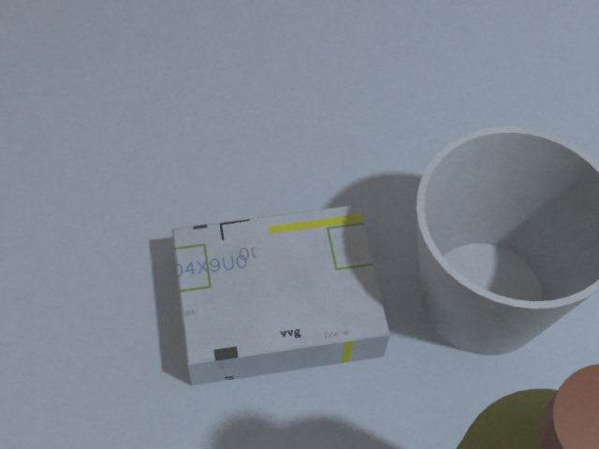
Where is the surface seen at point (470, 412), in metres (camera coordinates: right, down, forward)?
(0.075, 0.083, 0.402)

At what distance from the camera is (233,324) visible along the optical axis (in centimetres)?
39.3

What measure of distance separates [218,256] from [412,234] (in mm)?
100

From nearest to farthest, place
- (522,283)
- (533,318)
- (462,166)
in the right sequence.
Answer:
(533,318)
(462,166)
(522,283)

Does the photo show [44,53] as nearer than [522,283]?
No

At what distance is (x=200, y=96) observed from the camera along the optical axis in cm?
48.8

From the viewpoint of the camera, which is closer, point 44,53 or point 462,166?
point 462,166

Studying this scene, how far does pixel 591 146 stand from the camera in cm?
47.8

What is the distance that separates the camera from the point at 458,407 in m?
0.404

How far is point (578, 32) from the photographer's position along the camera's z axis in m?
0.518

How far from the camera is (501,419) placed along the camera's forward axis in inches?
10.17

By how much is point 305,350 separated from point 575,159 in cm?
14.0

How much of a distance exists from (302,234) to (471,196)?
7.8 cm

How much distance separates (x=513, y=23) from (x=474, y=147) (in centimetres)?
16.3

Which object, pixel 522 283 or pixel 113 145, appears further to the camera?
pixel 113 145

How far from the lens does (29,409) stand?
398mm

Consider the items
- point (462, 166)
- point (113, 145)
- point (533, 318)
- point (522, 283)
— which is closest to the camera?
point (533, 318)

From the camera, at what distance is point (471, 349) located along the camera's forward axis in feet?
1.353

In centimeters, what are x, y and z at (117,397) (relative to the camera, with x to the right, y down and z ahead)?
(-8.0, 7.6, 40.2)

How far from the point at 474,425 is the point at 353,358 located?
5.62 inches

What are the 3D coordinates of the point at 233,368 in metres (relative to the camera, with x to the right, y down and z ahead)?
(-0.029, 0.062, 0.395)

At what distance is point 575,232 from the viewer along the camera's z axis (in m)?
0.399

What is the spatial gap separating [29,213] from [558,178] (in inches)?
9.88
